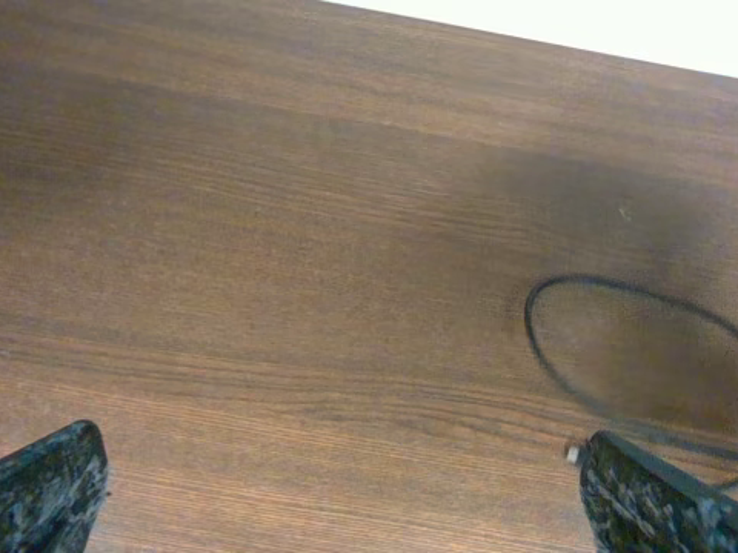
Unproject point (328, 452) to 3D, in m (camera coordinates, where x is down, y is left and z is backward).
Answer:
(0.130, 0.030, -0.366)

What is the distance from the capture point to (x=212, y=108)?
465 mm

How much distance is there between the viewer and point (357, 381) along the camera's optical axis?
0.388 metres

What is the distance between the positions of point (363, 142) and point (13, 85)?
33.0 centimetres

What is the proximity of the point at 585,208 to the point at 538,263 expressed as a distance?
0.260 ft

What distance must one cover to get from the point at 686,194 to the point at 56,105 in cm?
60.3

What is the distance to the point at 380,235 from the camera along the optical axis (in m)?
0.436

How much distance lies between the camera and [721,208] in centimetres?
49.0

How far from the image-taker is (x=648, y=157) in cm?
50.2

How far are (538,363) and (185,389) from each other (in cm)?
28.0

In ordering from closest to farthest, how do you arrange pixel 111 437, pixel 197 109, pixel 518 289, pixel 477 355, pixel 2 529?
pixel 2 529
pixel 111 437
pixel 477 355
pixel 518 289
pixel 197 109

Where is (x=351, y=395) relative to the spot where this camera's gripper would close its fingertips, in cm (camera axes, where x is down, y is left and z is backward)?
(5.8, 1.0, -28.8)

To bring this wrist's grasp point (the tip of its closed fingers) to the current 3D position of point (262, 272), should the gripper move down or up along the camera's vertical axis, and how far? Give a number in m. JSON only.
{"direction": "up", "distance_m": 0.037}

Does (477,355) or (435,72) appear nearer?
(477,355)

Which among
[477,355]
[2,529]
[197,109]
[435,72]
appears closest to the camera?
[2,529]

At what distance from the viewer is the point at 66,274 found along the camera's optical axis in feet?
1.284

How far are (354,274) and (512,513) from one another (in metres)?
0.218

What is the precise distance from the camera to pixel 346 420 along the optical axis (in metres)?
0.376

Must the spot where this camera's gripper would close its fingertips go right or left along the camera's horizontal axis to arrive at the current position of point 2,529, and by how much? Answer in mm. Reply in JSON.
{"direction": "left", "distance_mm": 45}

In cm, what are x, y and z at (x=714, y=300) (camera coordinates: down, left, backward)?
(2.1, -30.9, -45.2)

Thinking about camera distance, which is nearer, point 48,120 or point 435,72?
point 48,120

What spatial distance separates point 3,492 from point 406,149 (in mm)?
442

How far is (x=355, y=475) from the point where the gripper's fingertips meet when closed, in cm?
29.0

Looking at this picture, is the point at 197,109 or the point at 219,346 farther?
the point at 197,109

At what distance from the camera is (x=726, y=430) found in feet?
1.338

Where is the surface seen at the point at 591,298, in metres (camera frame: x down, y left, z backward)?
(0.019, -0.192, -0.437)

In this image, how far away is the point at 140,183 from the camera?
42.8 centimetres
